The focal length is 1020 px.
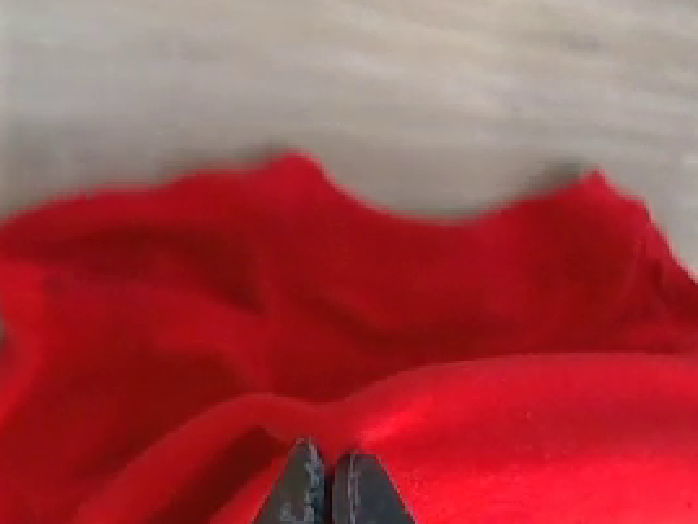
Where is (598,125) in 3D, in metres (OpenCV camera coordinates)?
(0.085, -0.046, 0.350)

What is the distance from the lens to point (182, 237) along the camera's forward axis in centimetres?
25.5

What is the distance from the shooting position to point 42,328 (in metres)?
0.234

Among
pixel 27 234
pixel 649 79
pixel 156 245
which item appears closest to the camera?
pixel 27 234

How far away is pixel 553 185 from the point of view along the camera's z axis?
0.344 m

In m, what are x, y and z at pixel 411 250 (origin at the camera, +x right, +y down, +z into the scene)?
(0.018, -0.003, 0.303)

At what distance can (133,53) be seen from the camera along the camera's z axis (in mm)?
241

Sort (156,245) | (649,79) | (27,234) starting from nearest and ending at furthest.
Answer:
(27,234), (156,245), (649,79)

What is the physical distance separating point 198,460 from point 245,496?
0.044 feet

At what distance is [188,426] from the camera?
0.761 feet

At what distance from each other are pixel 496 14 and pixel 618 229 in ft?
0.299

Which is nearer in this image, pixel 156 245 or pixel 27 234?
pixel 27 234

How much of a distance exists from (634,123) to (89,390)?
0.217 meters

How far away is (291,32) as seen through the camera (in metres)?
0.266

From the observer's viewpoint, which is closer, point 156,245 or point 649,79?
point 156,245

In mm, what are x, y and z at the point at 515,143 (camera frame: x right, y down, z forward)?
(53, -37, 328)

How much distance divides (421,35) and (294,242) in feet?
0.232

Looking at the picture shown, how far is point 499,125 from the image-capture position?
0.321m

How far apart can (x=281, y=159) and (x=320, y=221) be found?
21 mm

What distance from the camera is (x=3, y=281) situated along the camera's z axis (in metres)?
0.228

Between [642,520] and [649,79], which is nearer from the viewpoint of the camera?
[642,520]

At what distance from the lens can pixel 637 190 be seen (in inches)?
14.67

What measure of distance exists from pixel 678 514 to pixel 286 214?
0.420 ft
